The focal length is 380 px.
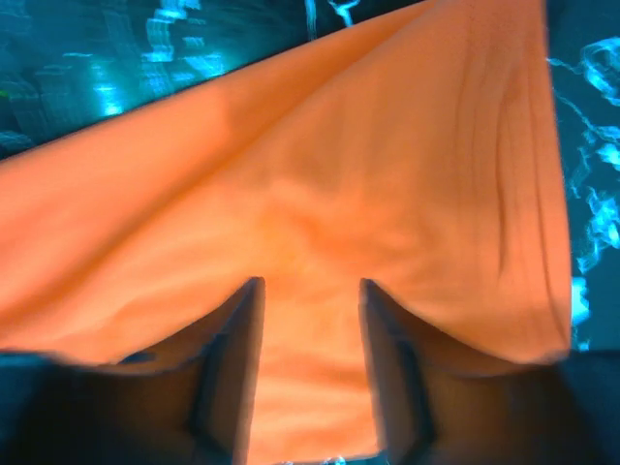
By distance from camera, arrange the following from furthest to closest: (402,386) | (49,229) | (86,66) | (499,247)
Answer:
(49,229) > (499,247) > (86,66) > (402,386)

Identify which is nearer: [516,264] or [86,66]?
[86,66]

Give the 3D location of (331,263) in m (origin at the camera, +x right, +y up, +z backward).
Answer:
(0.010, -0.015, -0.210)

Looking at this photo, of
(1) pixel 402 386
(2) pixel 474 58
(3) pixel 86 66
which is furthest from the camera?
(3) pixel 86 66

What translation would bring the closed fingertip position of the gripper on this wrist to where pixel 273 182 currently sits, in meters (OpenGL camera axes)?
(-0.018, 0.046, -0.037)

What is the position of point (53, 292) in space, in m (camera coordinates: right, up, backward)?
(-0.179, -0.038, -0.258)

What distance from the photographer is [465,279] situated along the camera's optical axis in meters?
0.206

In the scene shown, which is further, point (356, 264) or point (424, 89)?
point (356, 264)

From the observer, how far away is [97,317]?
0.264 m

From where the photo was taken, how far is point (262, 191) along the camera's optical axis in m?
0.189

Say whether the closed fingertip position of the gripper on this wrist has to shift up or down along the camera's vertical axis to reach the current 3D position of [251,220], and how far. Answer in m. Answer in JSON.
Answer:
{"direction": "up", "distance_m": 0.028}

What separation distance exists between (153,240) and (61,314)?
11.8cm

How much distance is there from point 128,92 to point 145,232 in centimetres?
7.6

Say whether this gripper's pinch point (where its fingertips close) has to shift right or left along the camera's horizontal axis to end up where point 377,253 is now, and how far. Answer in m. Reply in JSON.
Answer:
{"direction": "right", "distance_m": 0.036}

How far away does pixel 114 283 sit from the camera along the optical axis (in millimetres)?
229

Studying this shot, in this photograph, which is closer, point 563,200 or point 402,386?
point 402,386

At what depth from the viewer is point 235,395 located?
3.84 inches

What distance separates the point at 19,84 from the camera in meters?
0.177

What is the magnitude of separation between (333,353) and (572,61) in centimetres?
19.8

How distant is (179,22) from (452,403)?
0.548 feet

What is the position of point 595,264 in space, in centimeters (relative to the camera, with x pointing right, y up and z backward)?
(14.3, -1.4, -19.0)

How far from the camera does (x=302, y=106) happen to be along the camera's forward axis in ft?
0.538

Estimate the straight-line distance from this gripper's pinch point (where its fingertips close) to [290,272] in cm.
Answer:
7.0

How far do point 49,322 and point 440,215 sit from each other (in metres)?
0.280

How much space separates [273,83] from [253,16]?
0.026 m

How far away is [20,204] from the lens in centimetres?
20.8

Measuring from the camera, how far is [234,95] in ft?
0.543
